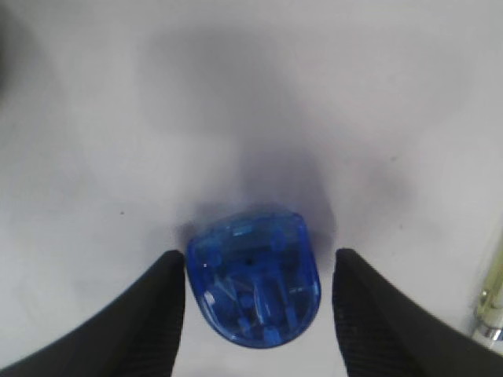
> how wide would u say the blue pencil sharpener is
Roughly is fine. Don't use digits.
Thirty-five millimetres
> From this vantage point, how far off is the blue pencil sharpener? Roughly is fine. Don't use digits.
One hundred nine millimetres
